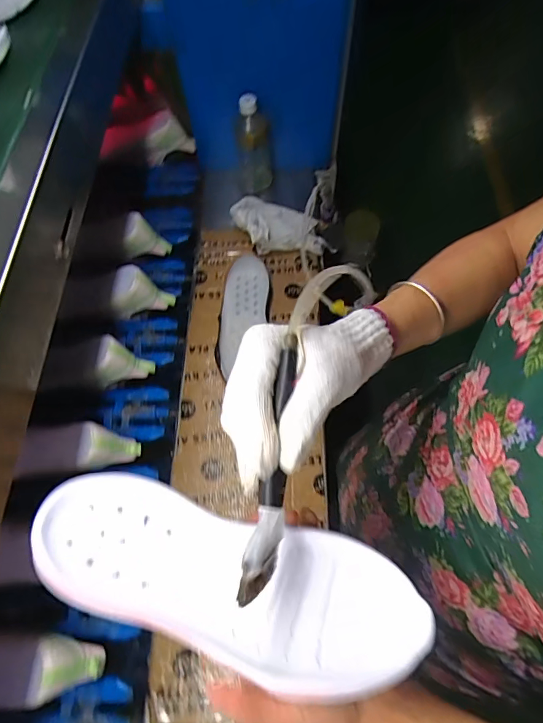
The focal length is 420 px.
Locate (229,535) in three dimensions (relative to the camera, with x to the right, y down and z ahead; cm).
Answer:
(-2.9, 11.9, 28.9)

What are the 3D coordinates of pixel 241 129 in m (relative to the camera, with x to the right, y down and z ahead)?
(-0.050, -0.390, 0.710)

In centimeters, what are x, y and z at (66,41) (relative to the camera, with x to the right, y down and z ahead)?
(-27.7, -43.3, 57.2)

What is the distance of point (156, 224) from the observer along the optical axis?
0.857 m

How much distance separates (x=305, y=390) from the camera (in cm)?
26.6

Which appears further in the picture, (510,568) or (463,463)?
(463,463)

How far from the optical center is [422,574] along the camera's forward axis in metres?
0.384

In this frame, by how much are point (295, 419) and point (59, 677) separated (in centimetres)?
47.6

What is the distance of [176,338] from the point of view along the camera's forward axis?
0.780m

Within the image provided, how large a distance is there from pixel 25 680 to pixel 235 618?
40.0 cm

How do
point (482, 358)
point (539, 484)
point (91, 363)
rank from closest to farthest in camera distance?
point (539, 484)
point (482, 358)
point (91, 363)

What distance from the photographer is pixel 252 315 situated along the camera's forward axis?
2.403 feet

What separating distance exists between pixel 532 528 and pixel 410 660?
0.352 feet

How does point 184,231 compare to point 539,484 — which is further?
point 184,231

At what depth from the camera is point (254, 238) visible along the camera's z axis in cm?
76.6

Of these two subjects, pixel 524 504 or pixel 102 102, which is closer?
pixel 524 504

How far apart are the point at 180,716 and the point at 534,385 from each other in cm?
56.3

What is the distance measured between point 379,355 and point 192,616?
0.705 feet

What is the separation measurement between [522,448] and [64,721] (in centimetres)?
64.7

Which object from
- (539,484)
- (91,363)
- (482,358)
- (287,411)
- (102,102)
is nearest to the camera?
(539,484)

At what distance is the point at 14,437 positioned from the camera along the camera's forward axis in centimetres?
66.2

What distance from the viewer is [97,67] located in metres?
0.694

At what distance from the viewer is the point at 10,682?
484 mm
